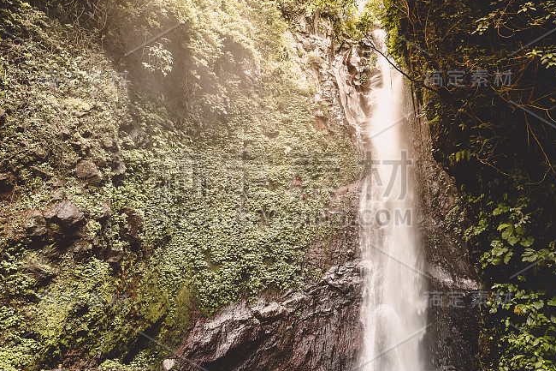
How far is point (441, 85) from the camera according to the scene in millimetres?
5450

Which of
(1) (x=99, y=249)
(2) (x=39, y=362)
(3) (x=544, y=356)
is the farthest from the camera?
(1) (x=99, y=249)

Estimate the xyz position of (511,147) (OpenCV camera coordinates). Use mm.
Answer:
(3389, -545, 4534)

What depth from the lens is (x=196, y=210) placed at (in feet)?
27.7

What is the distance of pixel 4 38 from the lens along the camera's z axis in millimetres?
6226

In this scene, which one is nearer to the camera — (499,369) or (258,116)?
(499,369)

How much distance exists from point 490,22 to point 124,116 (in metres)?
7.72

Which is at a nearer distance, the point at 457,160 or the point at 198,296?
the point at 457,160

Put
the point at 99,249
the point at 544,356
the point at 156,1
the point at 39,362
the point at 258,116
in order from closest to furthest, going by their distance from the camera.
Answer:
the point at 544,356
the point at 39,362
the point at 99,249
the point at 156,1
the point at 258,116

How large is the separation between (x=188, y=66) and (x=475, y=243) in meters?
8.66

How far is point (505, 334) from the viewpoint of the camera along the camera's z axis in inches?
162

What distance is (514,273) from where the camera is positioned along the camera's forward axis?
4.19 meters

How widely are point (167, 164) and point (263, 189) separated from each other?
293cm

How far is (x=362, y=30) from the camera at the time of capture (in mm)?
8580

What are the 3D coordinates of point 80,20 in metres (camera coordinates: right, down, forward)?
(-4.82, -4.01, 7.66)

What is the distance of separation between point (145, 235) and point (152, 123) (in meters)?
3.08

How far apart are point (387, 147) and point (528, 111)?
817 cm

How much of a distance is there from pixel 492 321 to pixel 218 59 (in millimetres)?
9966

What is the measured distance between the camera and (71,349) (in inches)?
219

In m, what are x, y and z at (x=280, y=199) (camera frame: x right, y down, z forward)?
(0.09, 0.43, 9.66)

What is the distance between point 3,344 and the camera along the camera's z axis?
15.8 feet

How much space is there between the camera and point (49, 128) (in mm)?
6389

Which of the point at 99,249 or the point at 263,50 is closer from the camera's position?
the point at 99,249
